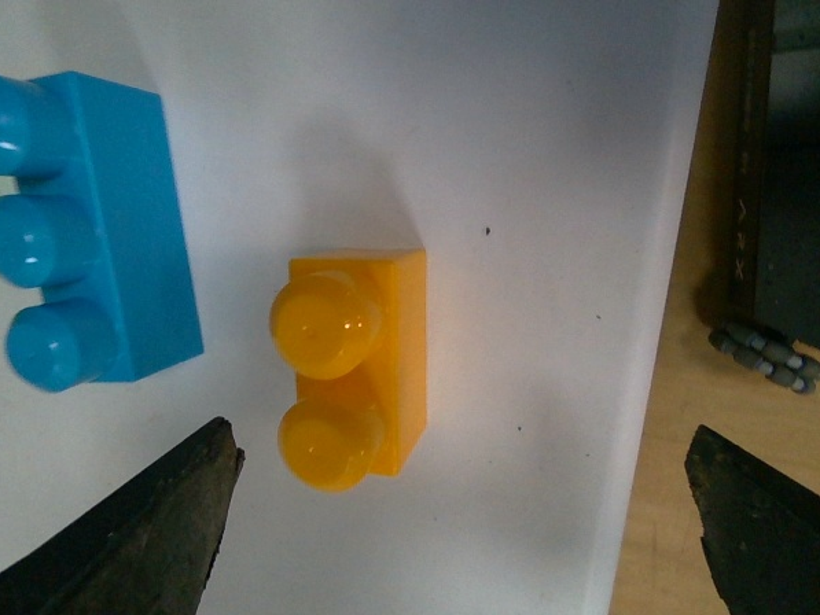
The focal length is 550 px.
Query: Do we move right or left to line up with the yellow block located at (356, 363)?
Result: I'm going with left.
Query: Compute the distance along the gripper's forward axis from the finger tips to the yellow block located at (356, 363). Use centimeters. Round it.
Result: About 3 cm along the axis.
